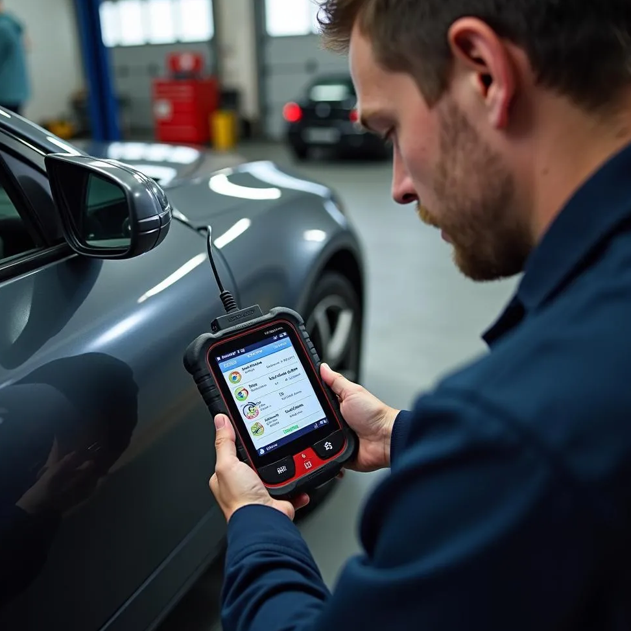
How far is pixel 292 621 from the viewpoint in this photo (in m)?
0.72

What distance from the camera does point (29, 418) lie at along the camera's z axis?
906 millimetres

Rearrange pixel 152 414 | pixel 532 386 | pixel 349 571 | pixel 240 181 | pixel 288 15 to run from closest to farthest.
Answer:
1. pixel 532 386
2. pixel 349 571
3. pixel 152 414
4. pixel 240 181
5. pixel 288 15

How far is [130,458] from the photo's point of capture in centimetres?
108

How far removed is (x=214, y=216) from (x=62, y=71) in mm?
11641

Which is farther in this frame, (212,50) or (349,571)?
(212,50)

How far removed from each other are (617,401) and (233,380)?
73 centimetres

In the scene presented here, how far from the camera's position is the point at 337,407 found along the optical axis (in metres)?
1.21

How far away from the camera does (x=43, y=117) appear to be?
11.2m

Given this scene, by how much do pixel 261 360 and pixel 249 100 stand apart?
10602 millimetres

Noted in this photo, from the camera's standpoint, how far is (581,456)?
0.48 m

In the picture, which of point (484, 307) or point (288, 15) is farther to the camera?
point (288, 15)

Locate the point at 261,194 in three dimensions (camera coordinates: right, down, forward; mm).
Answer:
(-151, -335, 1785)

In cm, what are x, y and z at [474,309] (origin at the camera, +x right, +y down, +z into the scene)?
(83, -3, 338)

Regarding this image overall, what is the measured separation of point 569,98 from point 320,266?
3.81 ft

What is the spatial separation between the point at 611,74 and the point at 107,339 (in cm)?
82

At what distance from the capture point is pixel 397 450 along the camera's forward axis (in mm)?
1072

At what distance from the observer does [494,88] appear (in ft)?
2.16

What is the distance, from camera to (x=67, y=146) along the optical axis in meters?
1.24

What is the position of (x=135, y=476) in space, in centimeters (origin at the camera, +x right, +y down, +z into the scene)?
(-31, 27, 110)

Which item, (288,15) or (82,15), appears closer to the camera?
(82,15)

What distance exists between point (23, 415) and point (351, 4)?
70 cm

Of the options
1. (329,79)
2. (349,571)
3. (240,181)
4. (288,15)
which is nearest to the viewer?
(349,571)
